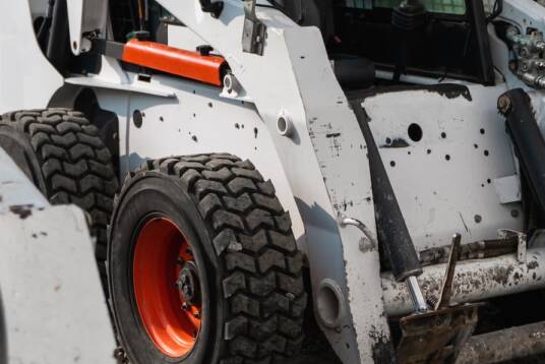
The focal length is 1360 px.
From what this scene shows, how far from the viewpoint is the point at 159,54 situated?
5.42m

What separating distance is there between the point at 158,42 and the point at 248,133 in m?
0.84

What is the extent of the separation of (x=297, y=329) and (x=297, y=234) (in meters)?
0.34

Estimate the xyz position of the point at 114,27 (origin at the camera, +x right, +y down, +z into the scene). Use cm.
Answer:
(-70, -68, 599)

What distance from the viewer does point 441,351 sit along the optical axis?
4364 millimetres

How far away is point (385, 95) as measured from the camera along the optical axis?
16.1 ft

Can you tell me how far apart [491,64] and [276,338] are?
1.58 metres

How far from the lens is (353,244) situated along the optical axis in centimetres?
441

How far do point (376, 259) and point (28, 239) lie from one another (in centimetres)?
235

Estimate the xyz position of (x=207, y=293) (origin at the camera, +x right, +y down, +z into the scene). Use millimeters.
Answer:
(-214, 368, 4538)

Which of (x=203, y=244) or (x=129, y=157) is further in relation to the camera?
(x=129, y=157)

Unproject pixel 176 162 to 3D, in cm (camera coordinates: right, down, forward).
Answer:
(-34, -7, 476)

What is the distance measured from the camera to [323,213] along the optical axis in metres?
4.47

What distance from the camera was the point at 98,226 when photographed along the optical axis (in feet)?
18.4

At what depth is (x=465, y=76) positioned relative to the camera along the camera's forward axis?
547 cm

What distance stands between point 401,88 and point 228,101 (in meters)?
0.70

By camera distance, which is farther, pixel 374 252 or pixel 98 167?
pixel 98 167

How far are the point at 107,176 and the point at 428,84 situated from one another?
1.37 m

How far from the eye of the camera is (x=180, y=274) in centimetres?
485

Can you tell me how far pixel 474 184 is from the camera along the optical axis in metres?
5.02

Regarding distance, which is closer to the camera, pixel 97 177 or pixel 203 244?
pixel 203 244
